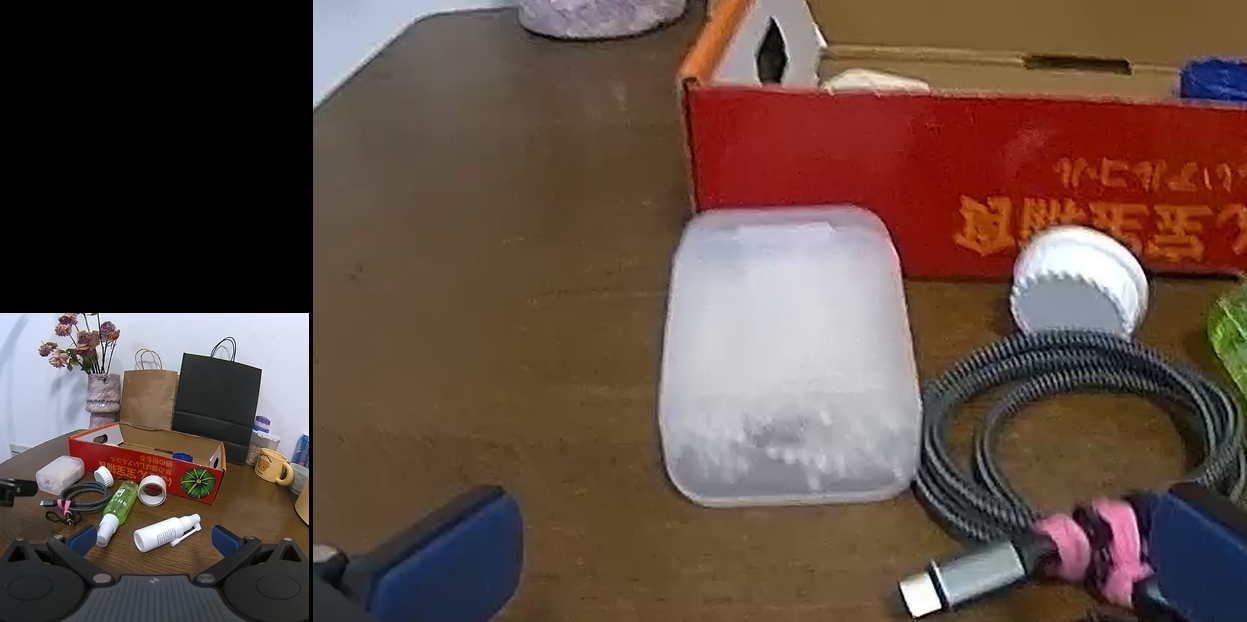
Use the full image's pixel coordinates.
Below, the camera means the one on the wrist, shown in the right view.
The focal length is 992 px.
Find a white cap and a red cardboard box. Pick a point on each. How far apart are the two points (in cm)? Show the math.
White cap: at (1075, 281), depth ≈ 27.7 cm
Red cardboard box: at (1124, 195), depth ≈ 31.0 cm
Difference in the image plane ≈ 3.6 cm
Depth difference = 31.0 - 27.7 = 3.3 cm
Total distance = √(difference in the image plane² + depth difference²) = √(3.6² + 3.3²) = 4.9 cm
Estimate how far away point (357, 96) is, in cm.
50.9
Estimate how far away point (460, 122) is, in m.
0.465
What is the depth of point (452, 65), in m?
0.541
